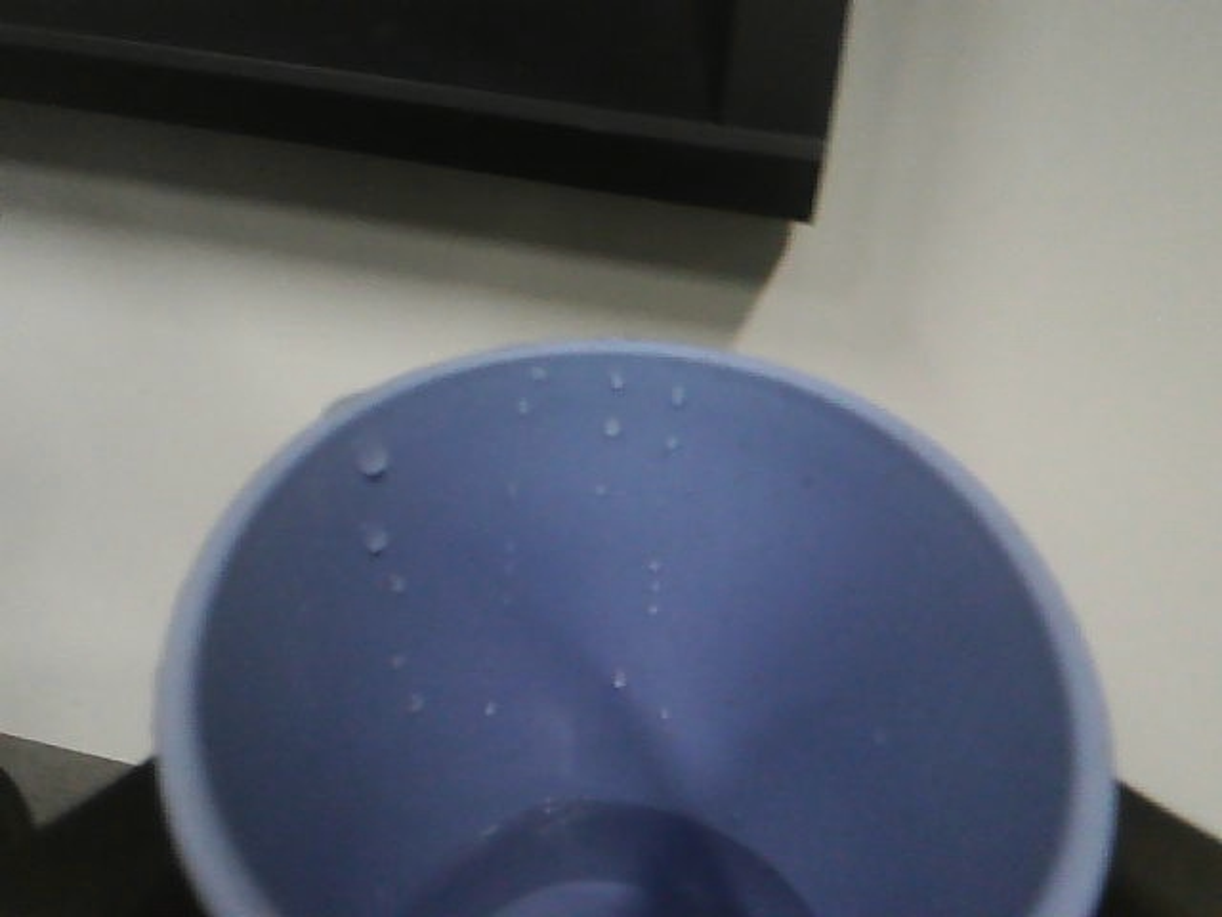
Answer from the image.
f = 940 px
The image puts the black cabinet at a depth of 30.7 cm.
